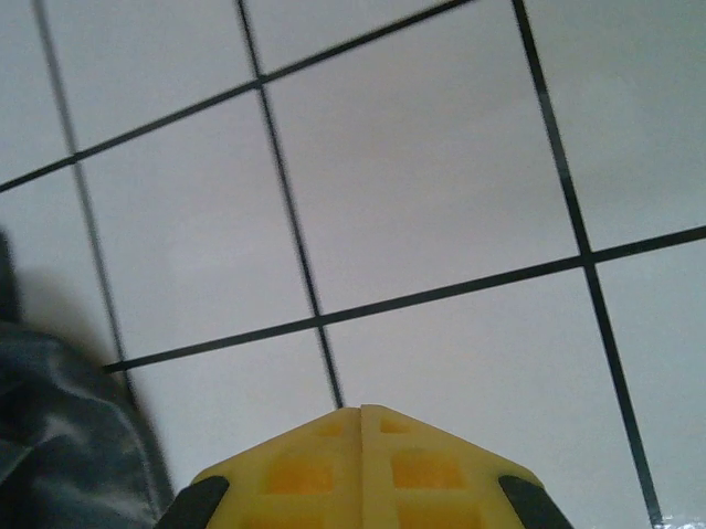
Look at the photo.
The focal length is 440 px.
[INFO] distance from camera to the surface at (282,169): 17.6 centimetres.
[INFO] distance from camera to the surface at (46,360): 20.5 centimetres.
[INFO] distance from camera to the surface at (474,233): 15.7 centimetres.
[INFO] distance from camera to the surface at (293,203): 17.5 centimetres.
[INFO] distance from camera to the surface at (428,149): 16.0 centimetres.
[INFO] distance from camera to the surface at (217,271): 18.5 centimetres.
